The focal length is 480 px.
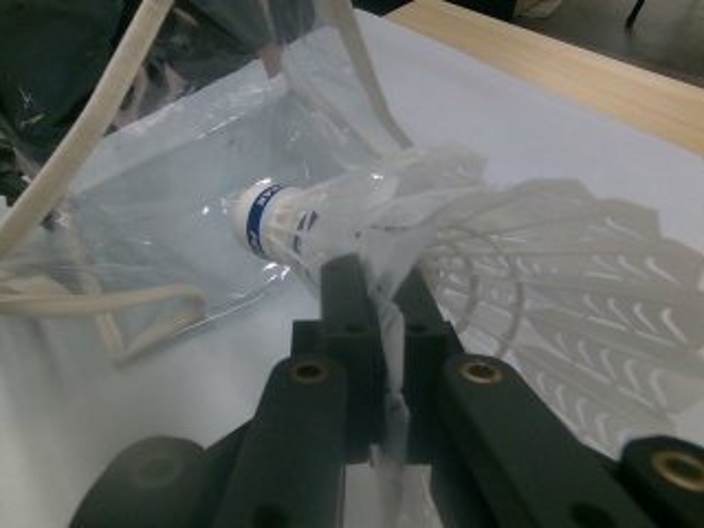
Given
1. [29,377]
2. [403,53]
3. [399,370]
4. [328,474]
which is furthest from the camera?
[403,53]

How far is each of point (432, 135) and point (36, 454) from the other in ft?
1.157

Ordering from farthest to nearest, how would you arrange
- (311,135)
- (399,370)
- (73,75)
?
1. (311,135)
2. (73,75)
3. (399,370)

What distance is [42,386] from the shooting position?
29.3 cm

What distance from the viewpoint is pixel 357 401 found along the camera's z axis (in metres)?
0.080

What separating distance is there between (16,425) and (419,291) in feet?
0.982

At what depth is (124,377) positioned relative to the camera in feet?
0.947

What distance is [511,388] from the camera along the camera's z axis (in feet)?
0.222

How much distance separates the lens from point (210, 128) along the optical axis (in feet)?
1.471

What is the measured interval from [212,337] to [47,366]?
113 millimetres

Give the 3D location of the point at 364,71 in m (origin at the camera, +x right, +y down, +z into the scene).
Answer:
(0.006, -0.101, 0.250)

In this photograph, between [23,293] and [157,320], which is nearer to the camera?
[23,293]

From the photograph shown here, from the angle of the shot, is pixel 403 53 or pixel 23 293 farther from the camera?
pixel 403 53

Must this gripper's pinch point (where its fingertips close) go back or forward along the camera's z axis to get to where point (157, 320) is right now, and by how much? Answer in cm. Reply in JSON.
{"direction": "forward", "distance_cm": 18.9}

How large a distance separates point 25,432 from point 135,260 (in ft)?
0.432

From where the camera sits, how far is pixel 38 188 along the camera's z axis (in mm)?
166

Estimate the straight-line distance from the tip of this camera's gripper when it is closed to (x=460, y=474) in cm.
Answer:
5.3

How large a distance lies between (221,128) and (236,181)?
8.5 cm

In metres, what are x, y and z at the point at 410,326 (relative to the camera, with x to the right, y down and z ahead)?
(0.010, 0.011, 0.082)

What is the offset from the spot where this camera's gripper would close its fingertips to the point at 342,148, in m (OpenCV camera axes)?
(-0.011, -0.102, 0.283)

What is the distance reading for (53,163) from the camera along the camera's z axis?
16.9cm

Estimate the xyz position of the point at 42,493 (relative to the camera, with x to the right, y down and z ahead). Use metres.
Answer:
(-0.168, 0.125, 0.249)

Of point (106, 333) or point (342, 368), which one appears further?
point (106, 333)

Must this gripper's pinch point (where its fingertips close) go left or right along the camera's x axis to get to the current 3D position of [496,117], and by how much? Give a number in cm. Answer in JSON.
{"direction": "right", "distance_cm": 11.5}

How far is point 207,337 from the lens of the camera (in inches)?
11.79

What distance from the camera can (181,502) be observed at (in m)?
0.049

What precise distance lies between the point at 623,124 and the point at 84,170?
0.461 metres
